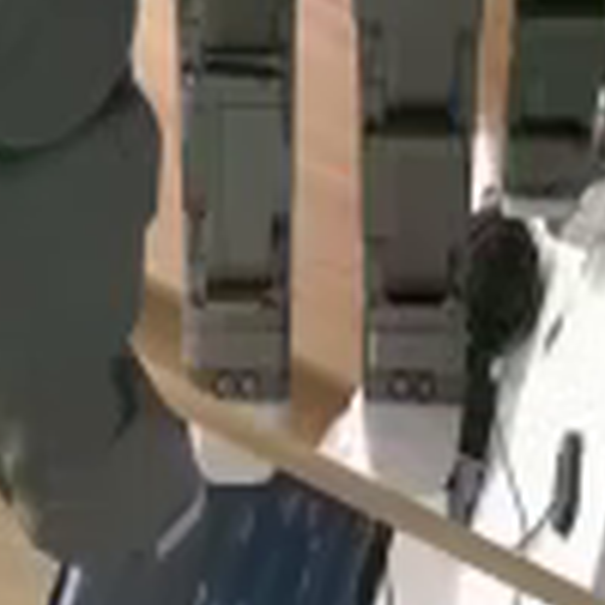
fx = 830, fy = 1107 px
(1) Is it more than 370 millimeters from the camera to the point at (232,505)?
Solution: yes
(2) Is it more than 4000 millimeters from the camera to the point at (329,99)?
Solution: no
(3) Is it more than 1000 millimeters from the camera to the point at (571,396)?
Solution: no
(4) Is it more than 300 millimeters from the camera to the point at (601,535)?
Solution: yes
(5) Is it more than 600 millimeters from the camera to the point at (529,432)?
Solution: yes
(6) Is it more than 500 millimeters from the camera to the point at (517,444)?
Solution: yes
